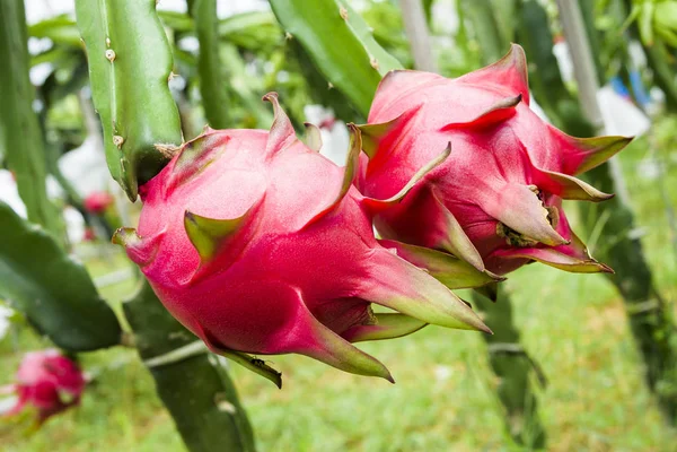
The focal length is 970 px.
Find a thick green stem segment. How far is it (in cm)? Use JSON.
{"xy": [512, 371], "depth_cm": 71.2}
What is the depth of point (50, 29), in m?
0.758
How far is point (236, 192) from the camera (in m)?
0.392
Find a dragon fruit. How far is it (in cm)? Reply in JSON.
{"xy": [279, 252], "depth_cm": 38.9}
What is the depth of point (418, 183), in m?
0.406
